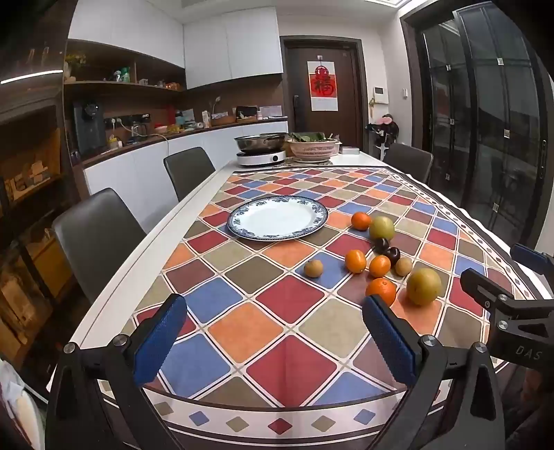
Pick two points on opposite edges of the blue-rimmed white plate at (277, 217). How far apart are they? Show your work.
True size ≈ 21.5 cm
Edges: (228, 218), (327, 218)
Apparent size = 327 − 228 = 99 px
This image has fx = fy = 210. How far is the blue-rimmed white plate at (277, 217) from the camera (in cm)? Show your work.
Distance from the camera = focal length × true size / apparent size = 210 × 21.5 / 99 = 45.6 cm
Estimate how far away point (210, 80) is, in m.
1.663
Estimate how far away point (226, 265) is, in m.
0.341
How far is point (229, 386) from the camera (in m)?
0.167
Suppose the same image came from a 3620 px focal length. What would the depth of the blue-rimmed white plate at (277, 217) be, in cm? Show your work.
Distance from the camera = focal length × true size / apparent size = 3620 × 21.5 / 99 = 786.2 cm
